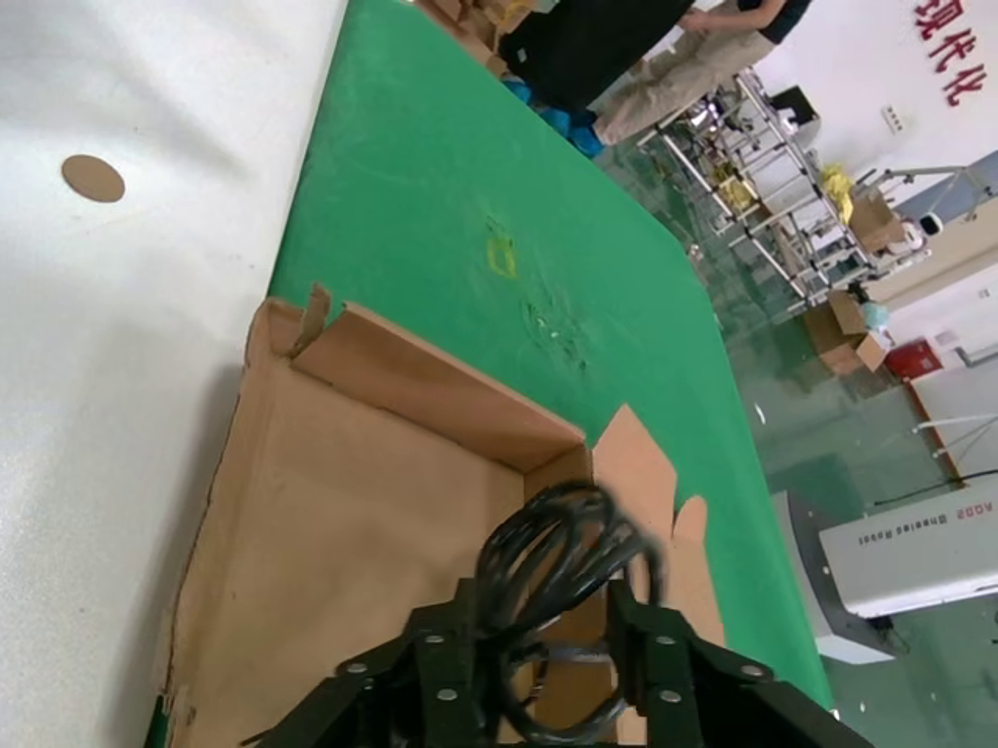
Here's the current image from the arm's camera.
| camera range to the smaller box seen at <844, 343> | 15.7ft |
